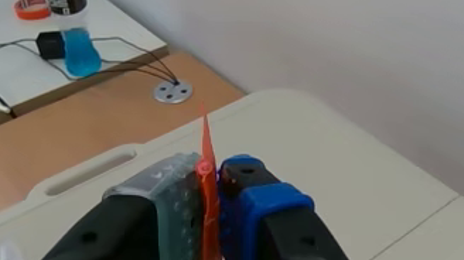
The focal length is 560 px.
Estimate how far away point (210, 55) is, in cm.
110.7
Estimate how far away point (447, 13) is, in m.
0.635
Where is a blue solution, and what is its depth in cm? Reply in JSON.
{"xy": [82, 60], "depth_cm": 108.3}
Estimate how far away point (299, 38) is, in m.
0.864
